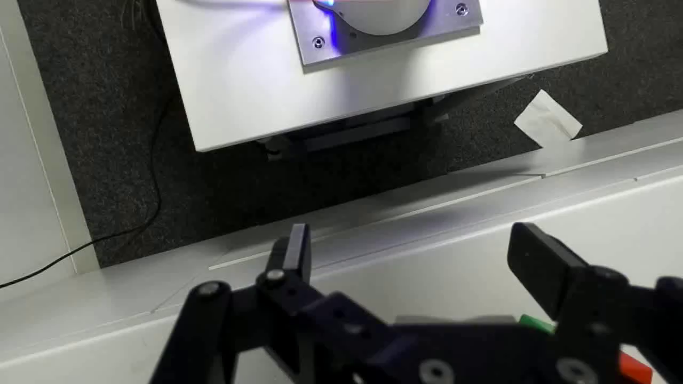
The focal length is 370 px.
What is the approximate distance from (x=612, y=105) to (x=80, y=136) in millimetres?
1849

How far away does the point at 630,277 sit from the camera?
0.367m

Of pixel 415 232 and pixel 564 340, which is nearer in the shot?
pixel 564 340

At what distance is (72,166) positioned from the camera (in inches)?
49.34

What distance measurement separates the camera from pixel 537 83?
1.277 meters

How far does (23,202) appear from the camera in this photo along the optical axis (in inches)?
40.12

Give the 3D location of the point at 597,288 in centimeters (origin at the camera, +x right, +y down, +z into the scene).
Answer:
(7.4, 2.7, 10.3)

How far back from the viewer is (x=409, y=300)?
37.4 centimetres

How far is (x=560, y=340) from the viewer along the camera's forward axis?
78 millimetres

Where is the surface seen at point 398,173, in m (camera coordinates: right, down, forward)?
(0.219, -0.063, 1.274)

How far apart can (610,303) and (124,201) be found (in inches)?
55.84

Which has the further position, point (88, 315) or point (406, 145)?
point (406, 145)

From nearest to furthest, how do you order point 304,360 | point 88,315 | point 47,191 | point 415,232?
point 304,360 < point 415,232 < point 88,315 < point 47,191

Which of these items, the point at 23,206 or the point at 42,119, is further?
the point at 42,119

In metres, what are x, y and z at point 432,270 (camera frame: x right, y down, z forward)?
(0.099, 0.080, 0.373)

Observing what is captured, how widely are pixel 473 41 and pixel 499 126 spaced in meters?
0.857

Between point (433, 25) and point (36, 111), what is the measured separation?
1.285 m

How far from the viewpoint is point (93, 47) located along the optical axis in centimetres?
123.6

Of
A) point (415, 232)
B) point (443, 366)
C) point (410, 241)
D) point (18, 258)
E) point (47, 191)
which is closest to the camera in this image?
point (443, 366)

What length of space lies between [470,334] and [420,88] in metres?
0.471

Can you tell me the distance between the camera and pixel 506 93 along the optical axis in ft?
4.185

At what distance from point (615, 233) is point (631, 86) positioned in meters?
1.257

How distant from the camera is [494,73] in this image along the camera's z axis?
513 mm
